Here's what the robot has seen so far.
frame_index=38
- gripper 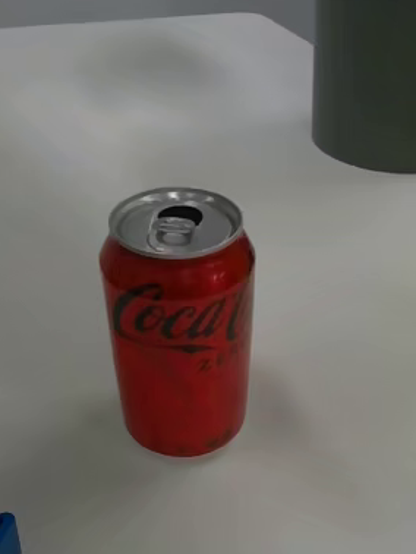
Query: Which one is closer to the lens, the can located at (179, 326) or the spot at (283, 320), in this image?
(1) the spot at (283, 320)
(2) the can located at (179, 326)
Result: 2
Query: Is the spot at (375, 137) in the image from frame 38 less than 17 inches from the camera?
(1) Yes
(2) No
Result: 2
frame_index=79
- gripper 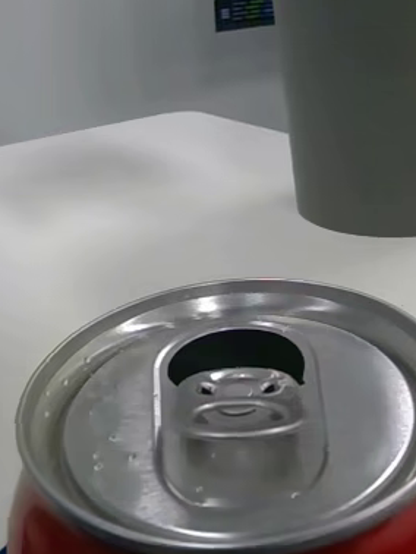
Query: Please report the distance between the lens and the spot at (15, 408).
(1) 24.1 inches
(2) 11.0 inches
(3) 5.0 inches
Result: 2
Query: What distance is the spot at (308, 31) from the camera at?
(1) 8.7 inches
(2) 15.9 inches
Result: 2
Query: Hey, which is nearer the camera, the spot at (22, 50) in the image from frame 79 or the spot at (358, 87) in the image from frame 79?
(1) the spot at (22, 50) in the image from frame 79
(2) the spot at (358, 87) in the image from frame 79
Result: 2
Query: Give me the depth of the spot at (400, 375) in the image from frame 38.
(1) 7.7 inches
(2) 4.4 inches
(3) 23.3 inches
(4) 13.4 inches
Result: 4
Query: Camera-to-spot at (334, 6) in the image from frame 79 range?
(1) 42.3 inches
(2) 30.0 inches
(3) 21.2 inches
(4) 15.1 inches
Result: 4
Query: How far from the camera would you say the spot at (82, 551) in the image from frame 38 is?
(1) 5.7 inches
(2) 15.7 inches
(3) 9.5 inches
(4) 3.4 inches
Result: 3
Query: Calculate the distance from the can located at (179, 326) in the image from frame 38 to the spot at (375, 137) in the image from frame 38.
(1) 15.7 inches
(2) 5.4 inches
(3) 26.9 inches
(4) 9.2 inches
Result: 1
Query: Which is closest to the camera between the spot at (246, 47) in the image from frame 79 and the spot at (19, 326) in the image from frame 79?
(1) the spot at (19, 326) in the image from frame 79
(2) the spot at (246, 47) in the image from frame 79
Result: 1
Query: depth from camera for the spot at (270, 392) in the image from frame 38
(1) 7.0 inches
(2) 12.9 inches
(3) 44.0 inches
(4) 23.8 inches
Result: 2
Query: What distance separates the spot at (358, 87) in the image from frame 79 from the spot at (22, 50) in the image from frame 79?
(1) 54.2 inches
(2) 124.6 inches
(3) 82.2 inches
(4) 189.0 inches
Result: 1
